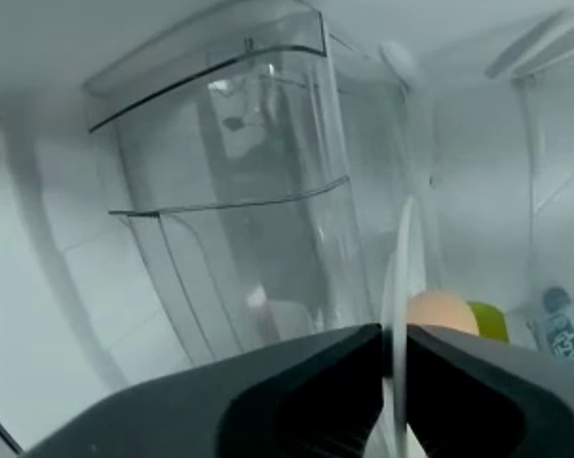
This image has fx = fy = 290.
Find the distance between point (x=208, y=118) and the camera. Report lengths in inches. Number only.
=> 4.5
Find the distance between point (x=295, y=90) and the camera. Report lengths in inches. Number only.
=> 3.9
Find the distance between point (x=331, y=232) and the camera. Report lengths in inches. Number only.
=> 4.8
